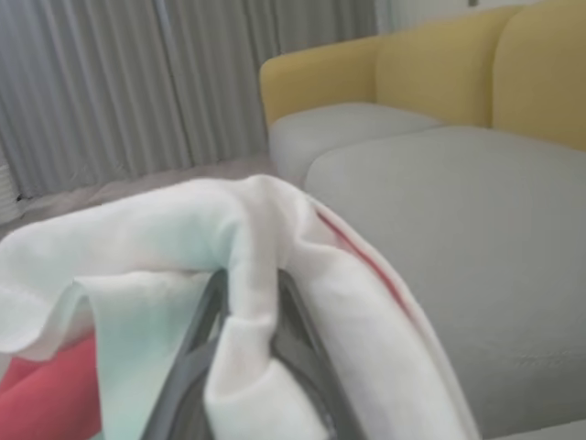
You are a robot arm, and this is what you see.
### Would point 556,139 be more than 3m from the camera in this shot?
no

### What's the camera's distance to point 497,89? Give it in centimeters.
Roughly 143.4cm.

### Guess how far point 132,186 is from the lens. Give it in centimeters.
About 314.7cm from the camera.

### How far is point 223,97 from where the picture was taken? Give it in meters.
Somewhere near 3.421m.

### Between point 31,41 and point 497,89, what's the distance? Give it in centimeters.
Estimated: 316.5cm.

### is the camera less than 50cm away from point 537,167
no

